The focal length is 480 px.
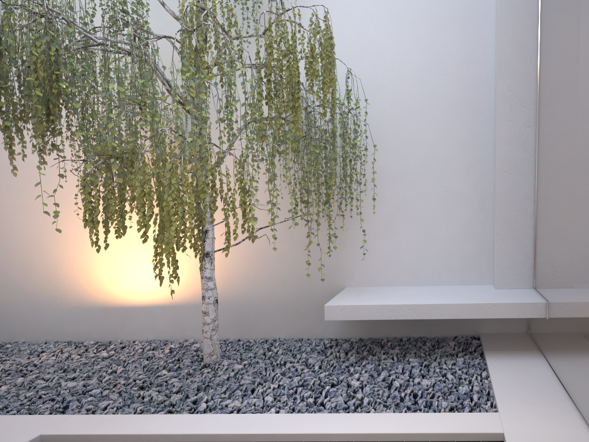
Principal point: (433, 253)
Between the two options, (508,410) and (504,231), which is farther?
(504,231)

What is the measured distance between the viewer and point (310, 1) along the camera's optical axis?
3.64 meters

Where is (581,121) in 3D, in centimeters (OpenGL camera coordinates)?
(71, 64, -232)

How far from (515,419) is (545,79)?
2.16 m

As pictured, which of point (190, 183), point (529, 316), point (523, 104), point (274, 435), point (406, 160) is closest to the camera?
point (274, 435)

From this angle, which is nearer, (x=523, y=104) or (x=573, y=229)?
(x=573, y=229)

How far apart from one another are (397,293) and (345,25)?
6.77 ft

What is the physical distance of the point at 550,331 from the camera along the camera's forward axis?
302 cm

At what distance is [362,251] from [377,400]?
1.47 metres

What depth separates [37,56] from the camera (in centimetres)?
230

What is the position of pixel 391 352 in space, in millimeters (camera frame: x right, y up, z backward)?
(-267, -707, -3462)

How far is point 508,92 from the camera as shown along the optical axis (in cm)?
348

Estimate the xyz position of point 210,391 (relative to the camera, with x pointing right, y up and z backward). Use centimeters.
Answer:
(-126, -80, -280)

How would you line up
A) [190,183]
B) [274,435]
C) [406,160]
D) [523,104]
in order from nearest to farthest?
[274,435]
[190,183]
[523,104]
[406,160]

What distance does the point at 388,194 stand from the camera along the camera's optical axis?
3769 millimetres

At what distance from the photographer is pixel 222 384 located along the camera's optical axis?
2.95 metres

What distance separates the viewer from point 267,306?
389cm

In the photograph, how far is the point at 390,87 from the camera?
369 centimetres

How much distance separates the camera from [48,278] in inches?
155

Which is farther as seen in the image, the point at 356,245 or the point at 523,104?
the point at 356,245

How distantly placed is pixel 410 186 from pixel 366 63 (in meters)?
0.99

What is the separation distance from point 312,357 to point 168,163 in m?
1.66

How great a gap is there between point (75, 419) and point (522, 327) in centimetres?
289
